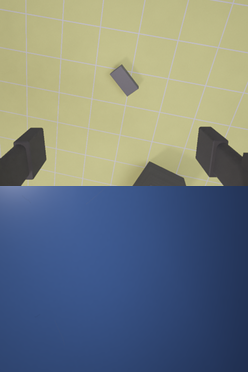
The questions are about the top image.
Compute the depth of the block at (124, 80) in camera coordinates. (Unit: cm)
22.8
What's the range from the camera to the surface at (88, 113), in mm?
262
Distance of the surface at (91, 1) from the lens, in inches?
8.5
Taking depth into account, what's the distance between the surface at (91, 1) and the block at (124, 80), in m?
0.105
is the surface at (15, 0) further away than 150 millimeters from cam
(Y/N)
Y
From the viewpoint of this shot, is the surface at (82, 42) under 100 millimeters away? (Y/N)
N
